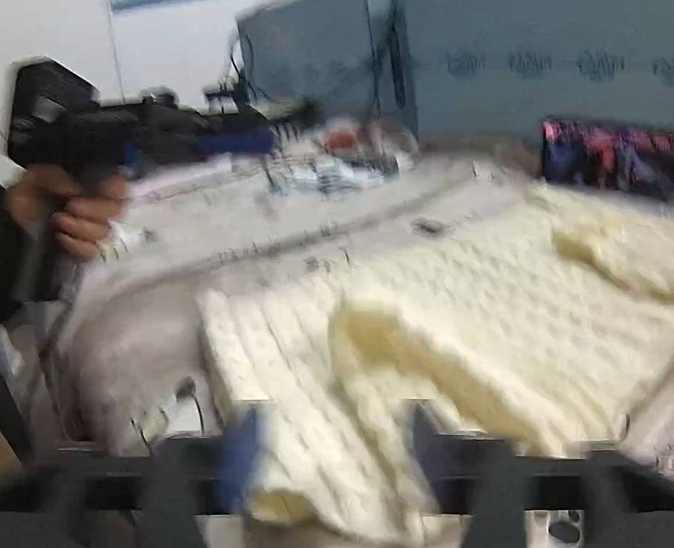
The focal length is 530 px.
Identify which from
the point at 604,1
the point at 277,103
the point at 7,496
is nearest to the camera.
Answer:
the point at 7,496

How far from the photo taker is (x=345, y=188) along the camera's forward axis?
0.63 m

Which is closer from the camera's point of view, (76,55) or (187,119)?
(187,119)

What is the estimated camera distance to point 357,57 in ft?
2.38

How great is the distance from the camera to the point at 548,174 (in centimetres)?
56.3

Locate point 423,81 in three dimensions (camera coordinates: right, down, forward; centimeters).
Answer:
(11.0, -24.5, 64.9)

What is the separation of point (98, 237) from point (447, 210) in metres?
0.31

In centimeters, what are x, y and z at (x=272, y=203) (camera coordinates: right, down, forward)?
(-7.3, -8.0, 60.5)

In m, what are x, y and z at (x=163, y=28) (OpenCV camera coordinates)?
(-0.782, -1.117, 2.173)

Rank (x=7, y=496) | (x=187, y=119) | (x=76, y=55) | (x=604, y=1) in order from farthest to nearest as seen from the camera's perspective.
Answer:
1. (x=76, y=55)
2. (x=604, y=1)
3. (x=187, y=119)
4. (x=7, y=496)

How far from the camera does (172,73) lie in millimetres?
2257

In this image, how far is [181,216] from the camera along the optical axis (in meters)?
0.61

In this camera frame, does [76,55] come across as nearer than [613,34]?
No

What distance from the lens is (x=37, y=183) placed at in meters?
0.33

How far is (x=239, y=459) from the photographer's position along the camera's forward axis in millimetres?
89

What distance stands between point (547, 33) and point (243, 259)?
15.93 inches

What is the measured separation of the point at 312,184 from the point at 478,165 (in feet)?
0.66

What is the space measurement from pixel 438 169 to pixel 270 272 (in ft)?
0.97

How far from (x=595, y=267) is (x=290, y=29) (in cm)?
70.5

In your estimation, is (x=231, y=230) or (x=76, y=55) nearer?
(x=231, y=230)

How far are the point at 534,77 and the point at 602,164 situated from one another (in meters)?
0.12

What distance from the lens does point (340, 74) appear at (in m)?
0.78

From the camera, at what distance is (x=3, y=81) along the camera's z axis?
1.80 m
